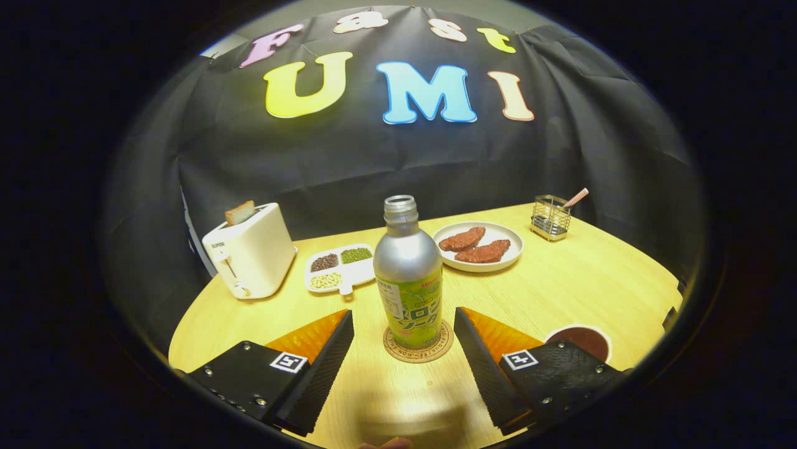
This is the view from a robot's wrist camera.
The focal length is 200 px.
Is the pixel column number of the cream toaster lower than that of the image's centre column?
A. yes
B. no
A.
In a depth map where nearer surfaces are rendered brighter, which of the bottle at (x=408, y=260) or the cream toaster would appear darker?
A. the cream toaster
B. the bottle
A.
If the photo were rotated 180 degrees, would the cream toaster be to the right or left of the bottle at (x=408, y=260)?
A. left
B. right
B.
